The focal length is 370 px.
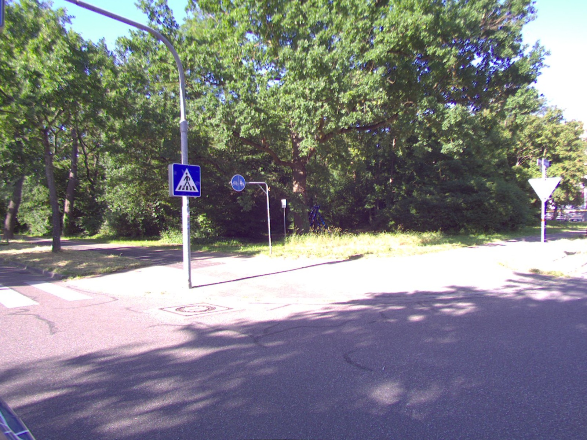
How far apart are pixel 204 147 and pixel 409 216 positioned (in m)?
15.9

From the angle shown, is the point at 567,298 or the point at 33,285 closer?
the point at 567,298

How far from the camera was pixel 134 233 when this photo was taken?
2804cm

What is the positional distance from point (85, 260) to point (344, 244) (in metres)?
11.2

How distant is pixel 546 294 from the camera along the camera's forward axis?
757 cm

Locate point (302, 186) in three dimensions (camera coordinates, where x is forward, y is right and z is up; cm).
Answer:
(2353, 58, 208)

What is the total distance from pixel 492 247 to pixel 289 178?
12395 millimetres

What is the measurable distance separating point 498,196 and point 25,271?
28315mm

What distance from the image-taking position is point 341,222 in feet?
140

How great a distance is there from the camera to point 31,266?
13.0 m

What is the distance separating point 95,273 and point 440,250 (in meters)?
13.1

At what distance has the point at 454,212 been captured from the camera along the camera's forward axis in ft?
88.8

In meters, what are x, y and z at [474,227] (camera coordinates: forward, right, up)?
(26.64, 12.96, -0.55)

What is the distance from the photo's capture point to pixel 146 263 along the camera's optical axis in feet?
43.7

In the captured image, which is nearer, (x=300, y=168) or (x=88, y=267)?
(x=88, y=267)

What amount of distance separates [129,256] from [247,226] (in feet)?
26.0

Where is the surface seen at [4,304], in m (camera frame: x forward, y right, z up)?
(6.92, -5.59, -1.59)

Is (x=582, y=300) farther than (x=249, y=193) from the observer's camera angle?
No

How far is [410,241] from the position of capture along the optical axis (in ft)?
62.5

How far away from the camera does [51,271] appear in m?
11.7

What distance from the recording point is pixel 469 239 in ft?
70.9

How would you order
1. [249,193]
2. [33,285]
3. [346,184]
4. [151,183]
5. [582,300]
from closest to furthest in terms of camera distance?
[582,300] → [33,285] → [249,193] → [151,183] → [346,184]

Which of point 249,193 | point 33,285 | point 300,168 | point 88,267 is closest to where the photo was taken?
point 33,285
